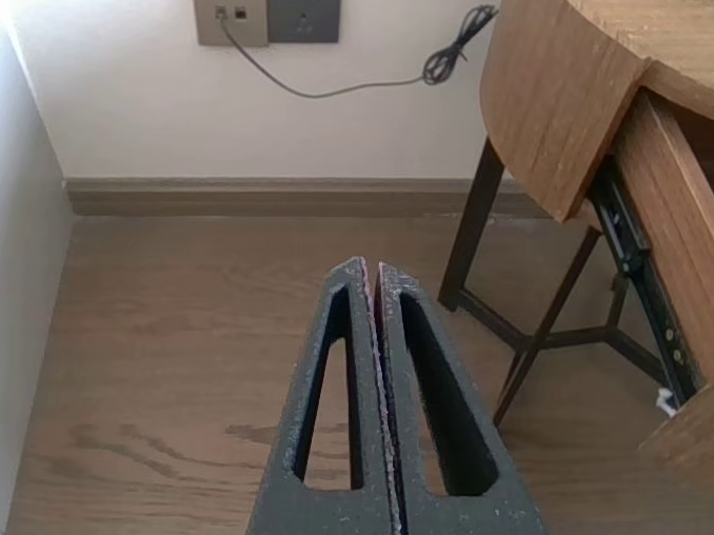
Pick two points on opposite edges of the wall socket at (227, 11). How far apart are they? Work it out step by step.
Physical span ≈ 8.5 cm
Edges: (195, 11), (266, 11)
Span in pixels = 266 - 195 = 71 px
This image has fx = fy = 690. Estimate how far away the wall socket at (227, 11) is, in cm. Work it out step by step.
Distance from the camera = focal length × physical span / span in pixels = 690 × 8.5 / 71 = 82.6 cm
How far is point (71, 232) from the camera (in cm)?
108.1
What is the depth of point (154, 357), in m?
0.956
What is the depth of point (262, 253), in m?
1.068
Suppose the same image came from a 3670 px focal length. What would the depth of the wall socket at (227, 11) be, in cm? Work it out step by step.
Distance from the camera = focal length × physical span / span in pixels = 3670 × 8.5 / 71 = 439.4 cm
